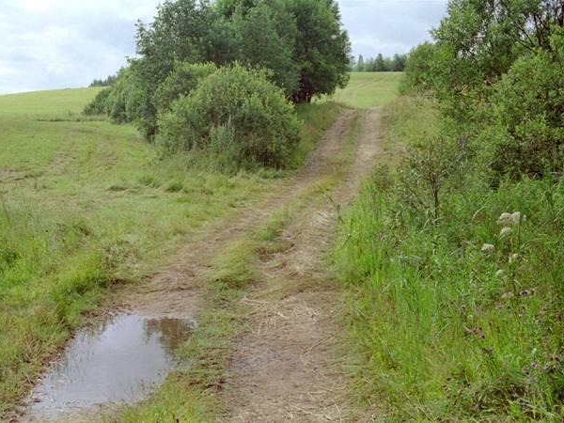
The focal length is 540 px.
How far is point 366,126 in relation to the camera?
28.0m

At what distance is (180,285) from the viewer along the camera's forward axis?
703 centimetres

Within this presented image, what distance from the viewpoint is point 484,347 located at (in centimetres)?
390

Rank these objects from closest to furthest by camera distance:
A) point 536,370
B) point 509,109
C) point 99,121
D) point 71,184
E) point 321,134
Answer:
point 536,370
point 509,109
point 71,184
point 321,134
point 99,121

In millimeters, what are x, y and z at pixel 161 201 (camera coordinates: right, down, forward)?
(-2666, -218, 11850)

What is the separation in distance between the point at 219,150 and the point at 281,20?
1967cm

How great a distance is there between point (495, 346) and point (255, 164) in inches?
483

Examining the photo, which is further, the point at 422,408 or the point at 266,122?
the point at 266,122

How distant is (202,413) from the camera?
13.4 ft

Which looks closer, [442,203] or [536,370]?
[536,370]

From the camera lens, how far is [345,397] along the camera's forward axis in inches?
170

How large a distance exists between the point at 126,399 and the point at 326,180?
32.9 ft

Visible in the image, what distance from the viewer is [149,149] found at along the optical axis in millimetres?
25785

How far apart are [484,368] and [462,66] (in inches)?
394

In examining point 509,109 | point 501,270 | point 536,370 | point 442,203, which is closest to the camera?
point 536,370

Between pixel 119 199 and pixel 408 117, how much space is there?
16704 millimetres

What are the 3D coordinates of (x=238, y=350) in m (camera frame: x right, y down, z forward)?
(-0.43, 1.36, 5.27)

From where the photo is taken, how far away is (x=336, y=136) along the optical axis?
24.6 meters

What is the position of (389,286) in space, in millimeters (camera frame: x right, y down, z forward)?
(1108, 770, 5596)

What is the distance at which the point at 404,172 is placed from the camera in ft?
24.9

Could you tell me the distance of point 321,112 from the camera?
3241 cm

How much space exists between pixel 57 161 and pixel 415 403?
821 inches

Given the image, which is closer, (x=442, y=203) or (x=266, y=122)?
(x=442, y=203)
